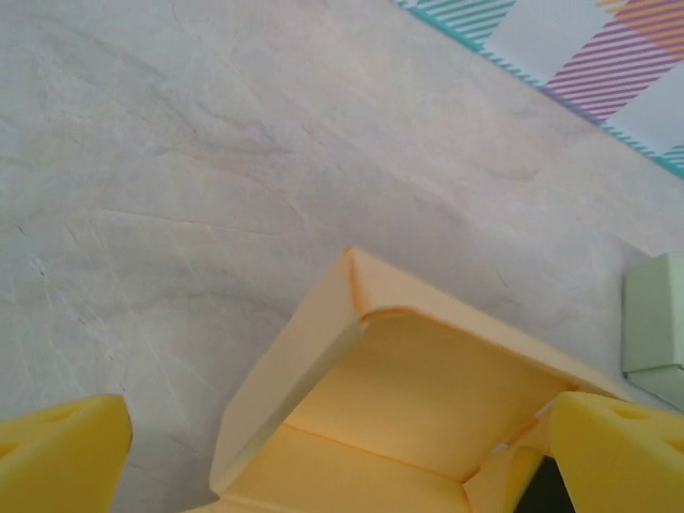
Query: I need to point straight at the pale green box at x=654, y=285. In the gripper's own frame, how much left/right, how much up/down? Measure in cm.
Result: Right by 25.8 centimeters, down by 9.6 centimeters.
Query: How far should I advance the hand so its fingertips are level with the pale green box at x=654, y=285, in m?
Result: 0.224 meters.
